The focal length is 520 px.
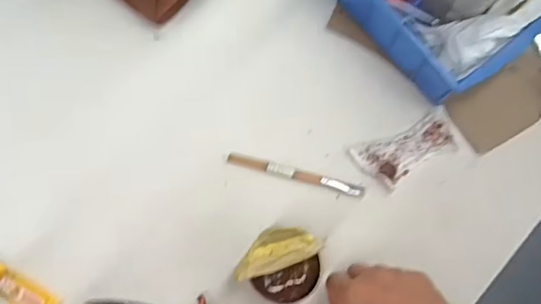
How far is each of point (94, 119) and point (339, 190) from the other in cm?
25.3

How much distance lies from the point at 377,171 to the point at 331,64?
117mm

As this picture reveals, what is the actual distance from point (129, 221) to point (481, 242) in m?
0.325

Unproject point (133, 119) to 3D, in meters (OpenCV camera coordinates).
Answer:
(-0.137, -0.033, 0.526)

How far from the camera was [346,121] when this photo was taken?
1.651 ft

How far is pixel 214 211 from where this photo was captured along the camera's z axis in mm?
480

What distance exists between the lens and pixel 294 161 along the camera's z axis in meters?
0.494

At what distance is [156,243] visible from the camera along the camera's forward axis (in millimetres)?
475

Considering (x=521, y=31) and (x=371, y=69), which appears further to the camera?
(x=371, y=69)

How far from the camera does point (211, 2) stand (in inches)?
21.60

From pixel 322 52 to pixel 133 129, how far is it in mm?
205

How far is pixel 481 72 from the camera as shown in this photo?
0.464 m

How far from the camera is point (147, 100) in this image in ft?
1.745

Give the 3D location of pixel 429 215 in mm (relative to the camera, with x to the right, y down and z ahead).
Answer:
(147, 59, 484)

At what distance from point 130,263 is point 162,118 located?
0.145m

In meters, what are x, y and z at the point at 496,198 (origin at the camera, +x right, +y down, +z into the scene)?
(0.213, 0.043, 0.493)

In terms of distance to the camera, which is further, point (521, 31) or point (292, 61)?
point (292, 61)

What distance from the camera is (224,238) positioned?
1.544 ft

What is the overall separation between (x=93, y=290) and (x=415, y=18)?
0.396 m

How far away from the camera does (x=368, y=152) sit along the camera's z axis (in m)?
0.495
